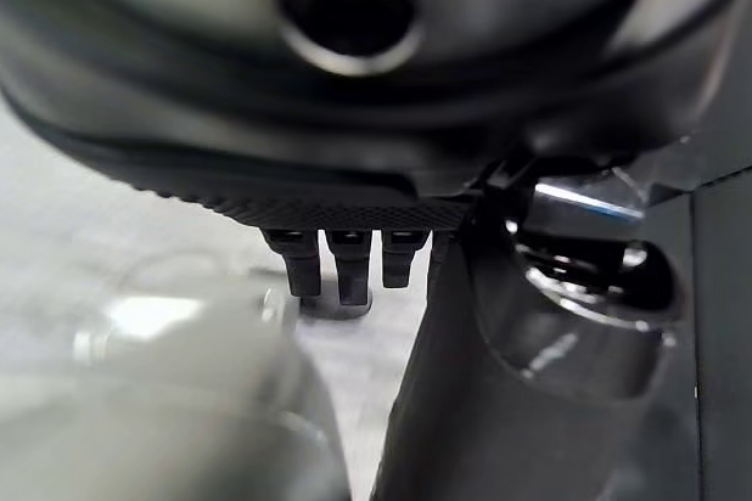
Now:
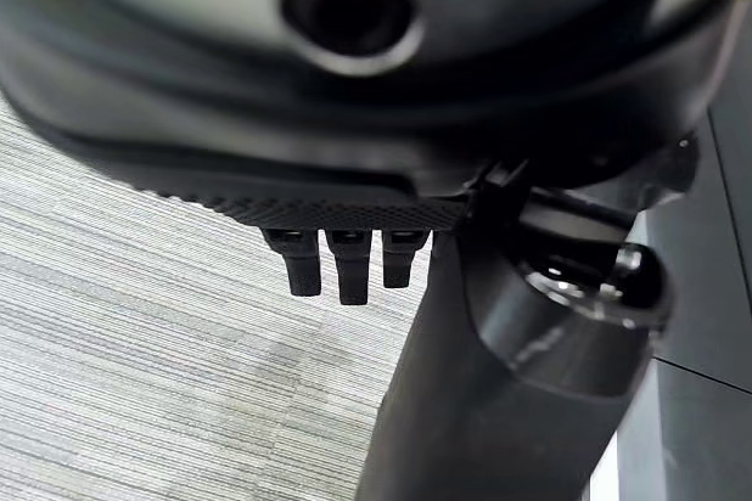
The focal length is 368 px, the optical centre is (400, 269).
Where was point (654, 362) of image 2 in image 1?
hidden
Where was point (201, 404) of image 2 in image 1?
hidden
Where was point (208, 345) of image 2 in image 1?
hidden
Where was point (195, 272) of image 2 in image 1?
hidden
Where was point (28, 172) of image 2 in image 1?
out of view
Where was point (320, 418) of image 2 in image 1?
hidden
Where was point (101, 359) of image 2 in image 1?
hidden
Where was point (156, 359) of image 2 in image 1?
hidden
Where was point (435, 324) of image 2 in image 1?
on the gripper
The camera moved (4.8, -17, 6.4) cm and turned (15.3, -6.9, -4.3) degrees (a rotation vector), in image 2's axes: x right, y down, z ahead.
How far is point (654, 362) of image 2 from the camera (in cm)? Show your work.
Same point in image 1: hidden, so can't triangulate
Depth ≈ 55.8 cm
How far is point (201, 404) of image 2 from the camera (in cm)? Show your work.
Same point in image 1: hidden, so can't triangulate
Depth ≈ 54.2 cm
